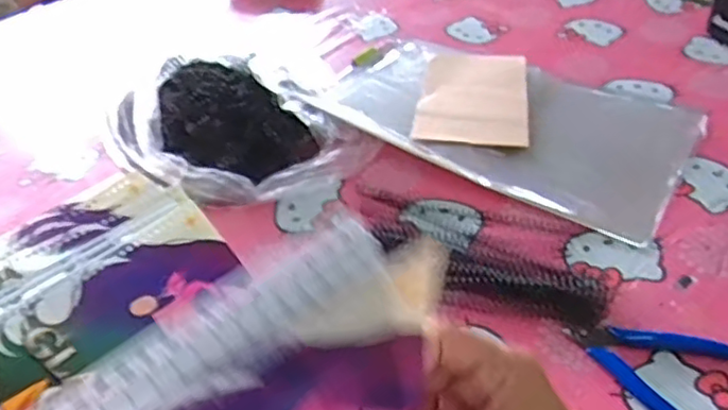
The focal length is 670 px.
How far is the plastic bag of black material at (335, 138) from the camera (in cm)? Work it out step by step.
Opposite edges: (105, 117), (382, 145)
Real span ≈ 31.2 cm
Apparent span = √((382 − 105)² + (145 − 117)²) = 278 px
Depth = focal length × real span ÷ apparent span = 670 × 31.2 ÷ 278 = 75.2 cm
